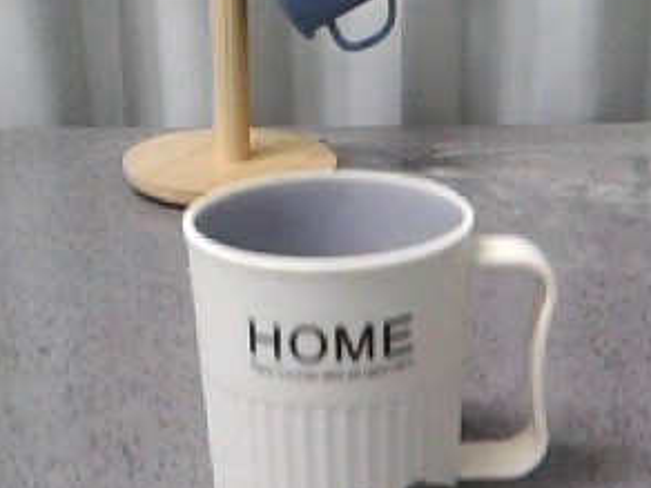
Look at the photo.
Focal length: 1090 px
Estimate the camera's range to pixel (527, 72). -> 79.1 centimeters
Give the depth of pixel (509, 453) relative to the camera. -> 34.5 centimeters
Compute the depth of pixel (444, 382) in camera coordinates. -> 31.0 centimeters
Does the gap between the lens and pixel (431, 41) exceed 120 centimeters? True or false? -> false
